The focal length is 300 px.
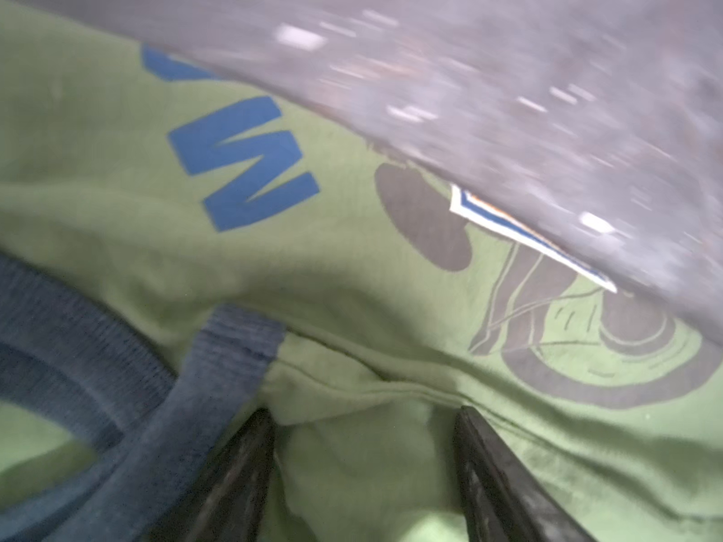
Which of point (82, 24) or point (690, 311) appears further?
point (690, 311)

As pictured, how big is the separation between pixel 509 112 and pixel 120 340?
0.464 ft

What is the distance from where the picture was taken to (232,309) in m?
0.088

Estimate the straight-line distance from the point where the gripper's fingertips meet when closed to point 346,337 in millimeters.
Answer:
29

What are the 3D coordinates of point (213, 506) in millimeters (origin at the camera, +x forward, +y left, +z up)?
(62, 30, -44)

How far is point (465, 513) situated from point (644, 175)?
137 mm

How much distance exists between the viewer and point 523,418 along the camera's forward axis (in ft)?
0.336

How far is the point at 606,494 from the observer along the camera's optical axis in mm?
106

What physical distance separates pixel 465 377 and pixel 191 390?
0.080 m

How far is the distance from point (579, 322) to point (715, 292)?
84mm

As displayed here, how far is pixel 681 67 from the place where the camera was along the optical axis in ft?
0.393

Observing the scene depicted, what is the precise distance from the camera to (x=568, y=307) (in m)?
0.110

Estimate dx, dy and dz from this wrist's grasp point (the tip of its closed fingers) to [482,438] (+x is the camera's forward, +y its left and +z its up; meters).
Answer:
(-0.015, -0.031, 0.007)

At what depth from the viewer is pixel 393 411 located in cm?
9.4

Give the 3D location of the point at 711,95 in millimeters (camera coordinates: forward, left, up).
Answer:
(124, -148, 69)

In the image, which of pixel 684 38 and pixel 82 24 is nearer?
pixel 82 24

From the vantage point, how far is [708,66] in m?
0.123

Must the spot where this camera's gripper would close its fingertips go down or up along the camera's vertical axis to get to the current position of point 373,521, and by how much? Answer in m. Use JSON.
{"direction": "down", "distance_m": 0.018}

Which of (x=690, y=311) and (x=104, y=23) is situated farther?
(x=690, y=311)

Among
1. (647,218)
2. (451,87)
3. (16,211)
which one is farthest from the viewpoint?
(647,218)

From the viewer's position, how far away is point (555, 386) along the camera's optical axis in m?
0.107

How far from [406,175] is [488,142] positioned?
34 millimetres

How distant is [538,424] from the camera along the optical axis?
103 millimetres

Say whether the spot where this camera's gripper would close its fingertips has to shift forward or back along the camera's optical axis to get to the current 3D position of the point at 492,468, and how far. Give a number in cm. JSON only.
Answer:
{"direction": "back", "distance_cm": 2.5}

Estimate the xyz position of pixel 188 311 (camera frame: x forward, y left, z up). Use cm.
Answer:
(8.9, 5.0, -1.1)

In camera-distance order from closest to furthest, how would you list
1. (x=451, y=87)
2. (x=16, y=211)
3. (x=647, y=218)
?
(x=16, y=211), (x=451, y=87), (x=647, y=218)

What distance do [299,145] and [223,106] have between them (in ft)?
0.078
